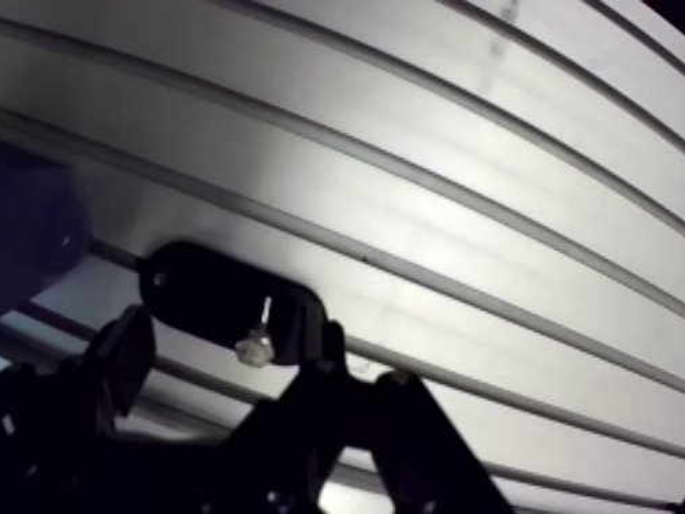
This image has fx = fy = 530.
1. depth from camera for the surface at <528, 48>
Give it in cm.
27.8 cm
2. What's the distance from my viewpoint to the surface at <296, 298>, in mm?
267 mm
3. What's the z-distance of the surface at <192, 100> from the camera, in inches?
10.1 in
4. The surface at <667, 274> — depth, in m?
0.307 m
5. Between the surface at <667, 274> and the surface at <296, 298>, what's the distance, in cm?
24.9 cm
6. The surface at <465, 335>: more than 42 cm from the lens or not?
No
